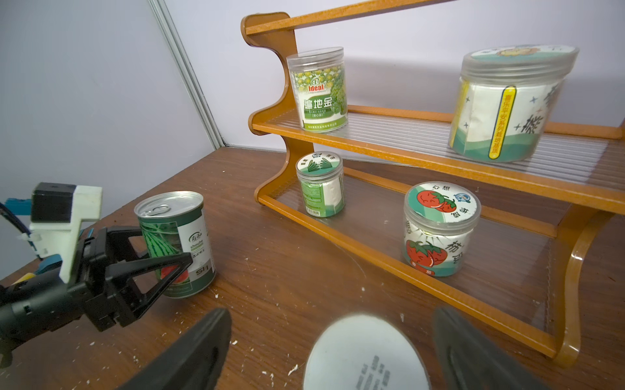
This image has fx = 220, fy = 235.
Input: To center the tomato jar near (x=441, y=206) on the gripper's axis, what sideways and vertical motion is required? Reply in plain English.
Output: The sideways and vertical offset from the gripper's axis to the tomato jar near (x=441, y=206) is 14.0 centimetres to the right and 3.8 centimetres down.
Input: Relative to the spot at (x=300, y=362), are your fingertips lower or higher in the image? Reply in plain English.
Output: The fingertips are higher in the image.
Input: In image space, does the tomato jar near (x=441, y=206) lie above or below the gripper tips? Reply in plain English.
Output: The tomato jar near (x=441, y=206) appears above the gripper tips in the picture.
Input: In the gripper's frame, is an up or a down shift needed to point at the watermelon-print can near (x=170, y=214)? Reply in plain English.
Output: In gripper coordinates, pointing straight at the watermelon-print can near (x=170, y=214) requires the gripper to move down.
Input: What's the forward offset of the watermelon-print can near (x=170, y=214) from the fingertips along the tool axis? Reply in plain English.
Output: Projected onto the approach axis, the distance from the fingertips to the watermelon-print can near (x=170, y=214) comes to 17.0 centimetres.
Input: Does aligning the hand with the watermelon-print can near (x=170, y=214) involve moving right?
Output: No
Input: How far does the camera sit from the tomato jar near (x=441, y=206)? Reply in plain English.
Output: From the lens, the tomato jar near (x=441, y=206) is about 25.9 centimetres away.
